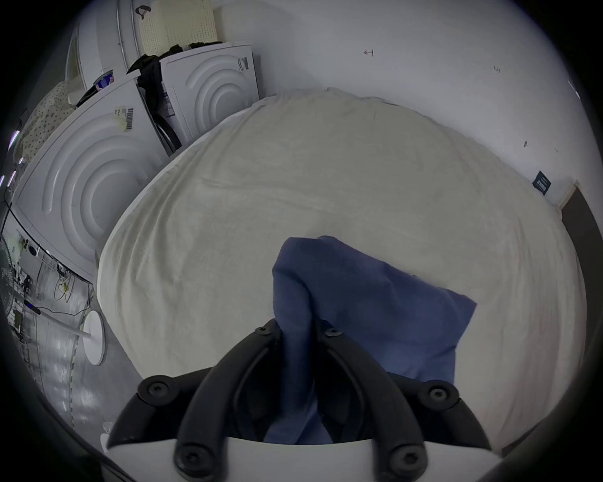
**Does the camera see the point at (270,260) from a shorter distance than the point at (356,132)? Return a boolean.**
True

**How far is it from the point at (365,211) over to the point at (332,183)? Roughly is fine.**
8cm.

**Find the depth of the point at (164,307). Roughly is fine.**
20cm.

